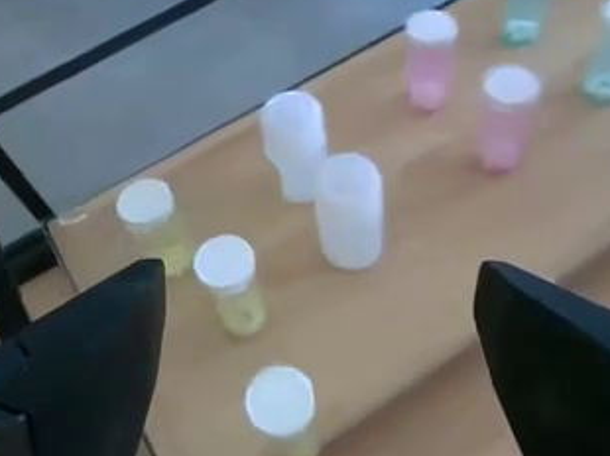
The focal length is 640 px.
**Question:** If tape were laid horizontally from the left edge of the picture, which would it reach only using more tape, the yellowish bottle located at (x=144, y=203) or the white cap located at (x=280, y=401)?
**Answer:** the white cap

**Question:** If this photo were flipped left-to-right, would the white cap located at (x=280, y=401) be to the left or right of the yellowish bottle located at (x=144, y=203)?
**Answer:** left

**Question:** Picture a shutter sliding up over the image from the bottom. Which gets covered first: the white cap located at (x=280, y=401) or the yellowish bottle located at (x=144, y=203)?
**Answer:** the white cap

